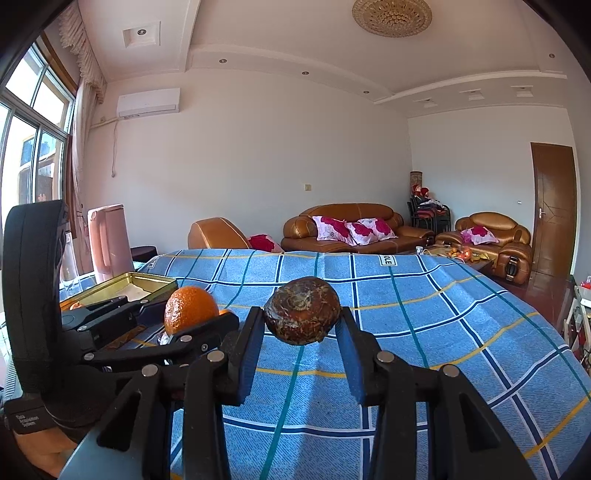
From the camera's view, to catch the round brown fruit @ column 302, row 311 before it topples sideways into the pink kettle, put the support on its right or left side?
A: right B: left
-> B
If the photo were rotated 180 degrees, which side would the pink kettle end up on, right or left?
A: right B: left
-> A
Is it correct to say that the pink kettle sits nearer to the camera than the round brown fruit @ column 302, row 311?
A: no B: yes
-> A
